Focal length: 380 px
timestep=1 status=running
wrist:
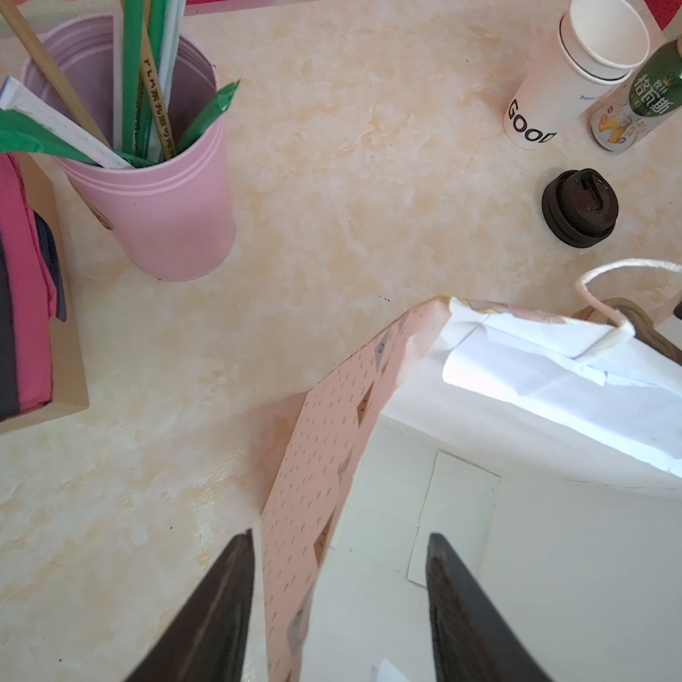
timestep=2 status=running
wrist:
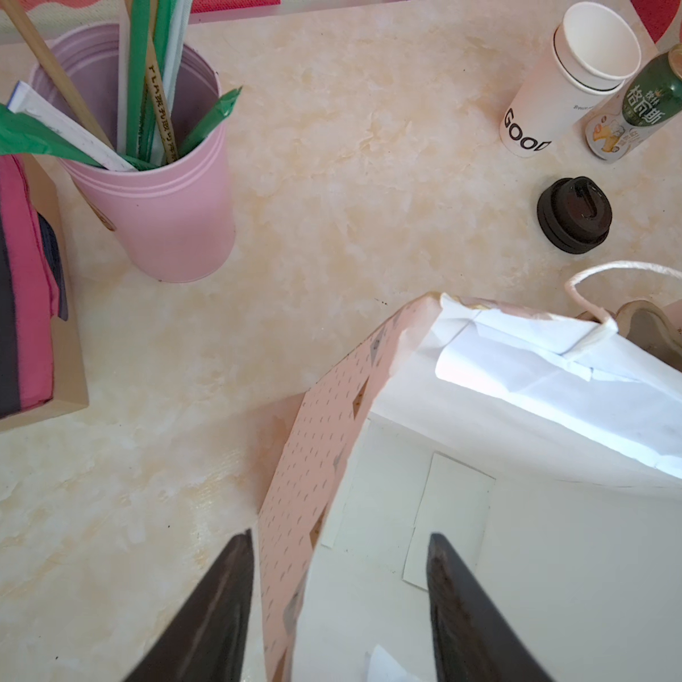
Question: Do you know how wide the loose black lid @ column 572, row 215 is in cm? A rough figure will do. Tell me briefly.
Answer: Around 9 centimetres across.

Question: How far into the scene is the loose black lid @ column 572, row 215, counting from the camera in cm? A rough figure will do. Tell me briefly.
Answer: Approximately 45 centimetres.

